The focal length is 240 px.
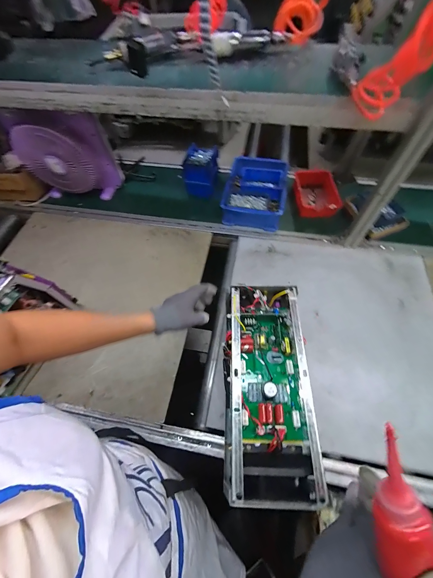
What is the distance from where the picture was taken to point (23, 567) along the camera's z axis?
14.6 cm

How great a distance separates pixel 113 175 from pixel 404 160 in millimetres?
919

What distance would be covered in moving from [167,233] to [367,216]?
0.633 metres

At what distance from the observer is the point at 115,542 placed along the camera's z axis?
0.570ft

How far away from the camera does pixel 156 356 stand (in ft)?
2.135

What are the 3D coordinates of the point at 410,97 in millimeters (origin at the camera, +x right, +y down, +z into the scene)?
(408, -403, 510)

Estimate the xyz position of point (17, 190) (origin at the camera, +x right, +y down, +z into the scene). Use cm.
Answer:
(-73.9, -36.7, 90.1)

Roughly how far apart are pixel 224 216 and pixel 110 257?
0.426 m

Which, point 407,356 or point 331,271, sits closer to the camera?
point 407,356

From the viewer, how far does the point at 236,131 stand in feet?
4.054

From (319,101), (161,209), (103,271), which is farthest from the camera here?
(161,209)

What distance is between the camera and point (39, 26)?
728 mm

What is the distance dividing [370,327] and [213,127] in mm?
1156

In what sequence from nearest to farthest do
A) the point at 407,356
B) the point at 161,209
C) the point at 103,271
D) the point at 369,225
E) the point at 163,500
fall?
the point at 163,500, the point at 407,356, the point at 369,225, the point at 103,271, the point at 161,209

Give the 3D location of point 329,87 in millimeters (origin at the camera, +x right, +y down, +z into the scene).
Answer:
(281, -502, 604)

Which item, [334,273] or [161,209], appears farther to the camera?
[161,209]

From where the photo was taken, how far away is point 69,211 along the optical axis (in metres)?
0.934

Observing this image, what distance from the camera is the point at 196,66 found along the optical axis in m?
0.649

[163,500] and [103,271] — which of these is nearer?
[163,500]

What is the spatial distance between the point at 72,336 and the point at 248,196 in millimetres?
733

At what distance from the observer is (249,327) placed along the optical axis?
0.472 m

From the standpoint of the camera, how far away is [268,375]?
0.429 metres

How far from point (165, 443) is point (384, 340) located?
0.619 m
